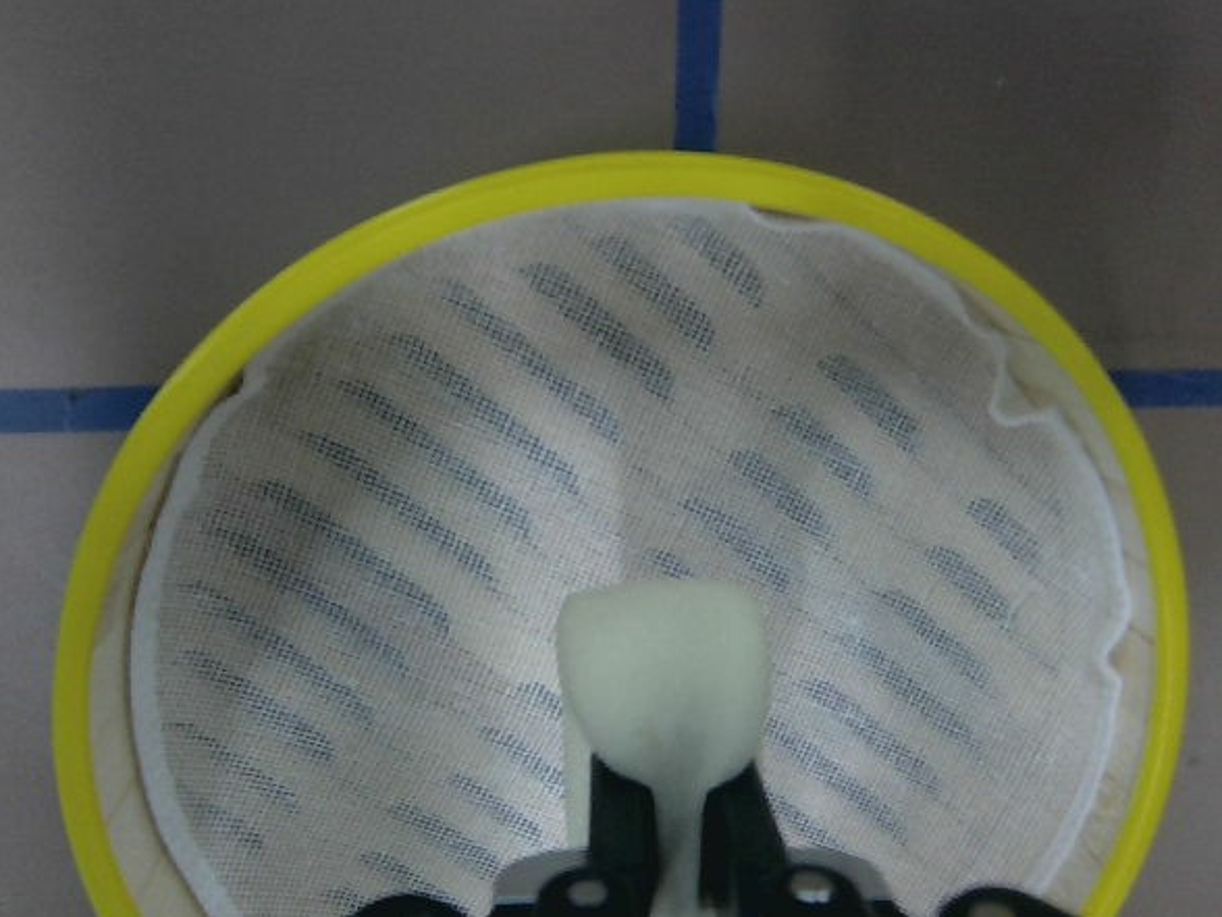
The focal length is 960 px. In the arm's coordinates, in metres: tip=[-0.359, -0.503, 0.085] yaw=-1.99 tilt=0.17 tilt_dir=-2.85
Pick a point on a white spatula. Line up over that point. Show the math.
White spatula: pixel (663, 664)
Going straight down, the gripper lands at: (672, 812)
Offset right in the picture ~ -0.003 m
Offset up in the picture ~ 0.031 m
Picture right, in the arm's axes = (cos(yaw), sin(yaw)) = (cos(-1.99), sin(-1.99)) = (-0.407, -0.913)
Picture up, in the arm's axes = (-sin(yaw), cos(yaw)) = (0.913, -0.407)
Move = offset right * picture right + offset up * picture up = -0.003 * (-0.407, -0.913) + 0.031 * (0.913, -0.407) = (0.030, -0.010) m
Target = tip + move = (-0.359, -0.503) + (0.030, -0.010) = (-0.329, -0.513) m
Distance to move = sqrt(0.030**2 + (-0.010)**2) = 0.032 m
Lined up already (within 0.02 m)? 0.032 >= 0.02, so no
